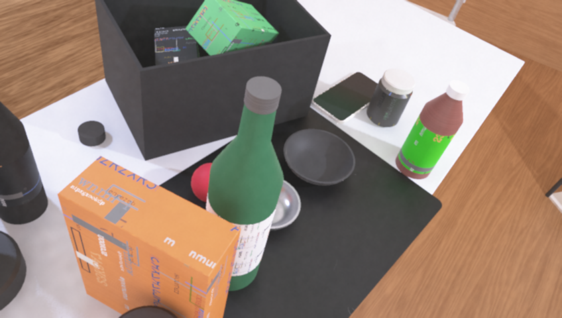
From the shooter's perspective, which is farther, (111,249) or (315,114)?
(315,114)

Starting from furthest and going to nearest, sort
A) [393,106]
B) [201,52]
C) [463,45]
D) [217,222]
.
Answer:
[463,45]
[201,52]
[393,106]
[217,222]

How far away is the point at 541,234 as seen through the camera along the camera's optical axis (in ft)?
6.119

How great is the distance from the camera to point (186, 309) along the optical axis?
440 millimetres

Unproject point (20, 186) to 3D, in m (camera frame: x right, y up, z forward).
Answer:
(-0.309, -0.033, 0.543)

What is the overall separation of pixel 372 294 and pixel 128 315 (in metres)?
1.244

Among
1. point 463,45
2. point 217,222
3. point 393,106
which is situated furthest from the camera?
point 463,45

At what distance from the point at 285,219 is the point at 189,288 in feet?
0.884

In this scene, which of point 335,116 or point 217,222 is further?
point 335,116

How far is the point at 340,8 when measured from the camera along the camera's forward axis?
1118mm

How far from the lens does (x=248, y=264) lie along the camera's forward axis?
1.775ft

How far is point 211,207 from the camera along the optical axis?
479 mm

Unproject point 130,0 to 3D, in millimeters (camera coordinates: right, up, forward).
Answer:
(-234, 245, 710)

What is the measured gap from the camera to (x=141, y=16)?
73.8 centimetres

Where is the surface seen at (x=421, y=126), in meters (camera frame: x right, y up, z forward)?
(0.218, 0.051, 0.708)

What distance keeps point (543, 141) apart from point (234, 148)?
2297 millimetres

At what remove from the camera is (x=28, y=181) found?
54.9 cm

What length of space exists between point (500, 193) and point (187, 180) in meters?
1.699

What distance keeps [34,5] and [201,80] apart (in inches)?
17.40

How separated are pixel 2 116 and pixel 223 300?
1.002ft

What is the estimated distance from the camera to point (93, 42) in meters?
1.008

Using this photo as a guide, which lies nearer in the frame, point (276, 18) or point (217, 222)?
point (217, 222)

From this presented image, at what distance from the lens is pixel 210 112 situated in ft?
2.269
